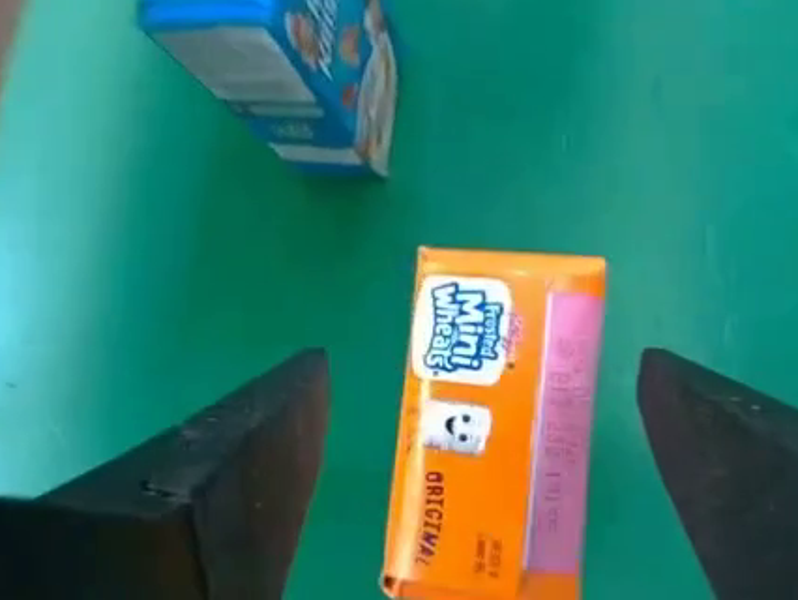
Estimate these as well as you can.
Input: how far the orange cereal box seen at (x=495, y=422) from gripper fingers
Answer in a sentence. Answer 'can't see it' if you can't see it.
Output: The orange cereal box seen at (x=495, y=422) is located 0.015 m from the end effector's fingertips.
